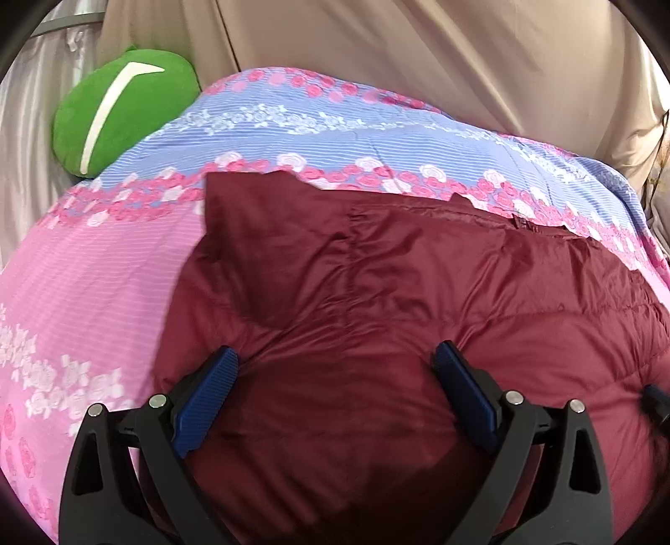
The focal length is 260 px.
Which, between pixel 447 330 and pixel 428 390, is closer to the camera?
pixel 428 390

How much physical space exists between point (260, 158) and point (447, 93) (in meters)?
0.419

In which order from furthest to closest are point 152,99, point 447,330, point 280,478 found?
point 152,99 → point 447,330 → point 280,478

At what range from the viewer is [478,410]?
72mm

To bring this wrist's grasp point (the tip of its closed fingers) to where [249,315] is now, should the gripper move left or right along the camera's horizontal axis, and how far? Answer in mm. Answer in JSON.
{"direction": "left", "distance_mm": 43}

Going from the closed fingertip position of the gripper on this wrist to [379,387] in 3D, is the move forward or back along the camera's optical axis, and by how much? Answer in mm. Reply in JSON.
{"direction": "back", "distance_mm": 31}

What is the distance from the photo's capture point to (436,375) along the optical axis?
0.349ft

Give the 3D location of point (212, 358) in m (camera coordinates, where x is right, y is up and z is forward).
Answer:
(-0.051, -0.035, 0.092)

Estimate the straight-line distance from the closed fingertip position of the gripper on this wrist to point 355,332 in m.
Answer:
0.018

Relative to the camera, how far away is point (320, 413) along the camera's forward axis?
93 mm

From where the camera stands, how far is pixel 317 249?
13.1cm

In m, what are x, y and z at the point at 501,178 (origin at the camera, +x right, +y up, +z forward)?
(0.261, 0.150, 0.328)

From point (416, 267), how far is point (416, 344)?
39mm

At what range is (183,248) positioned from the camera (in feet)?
0.623

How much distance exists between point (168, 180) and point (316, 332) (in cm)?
32.1

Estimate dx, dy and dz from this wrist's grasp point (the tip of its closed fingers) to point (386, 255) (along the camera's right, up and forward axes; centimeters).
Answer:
(2.6, 4.4, 0.1)

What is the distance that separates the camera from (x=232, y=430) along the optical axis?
0.087 metres

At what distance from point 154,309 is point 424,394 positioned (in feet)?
0.569

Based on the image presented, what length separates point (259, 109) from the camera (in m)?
0.376

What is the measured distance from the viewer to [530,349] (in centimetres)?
11.3

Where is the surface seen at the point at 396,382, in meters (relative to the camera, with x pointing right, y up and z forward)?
(0.026, -0.047, 0.100)

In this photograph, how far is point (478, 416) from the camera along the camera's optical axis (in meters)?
0.071

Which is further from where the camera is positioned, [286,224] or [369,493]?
[286,224]

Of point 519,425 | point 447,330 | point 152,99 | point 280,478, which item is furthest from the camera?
point 152,99

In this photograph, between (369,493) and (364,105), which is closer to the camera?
(369,493)

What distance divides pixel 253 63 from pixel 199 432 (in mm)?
606

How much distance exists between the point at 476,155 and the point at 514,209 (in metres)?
0.120
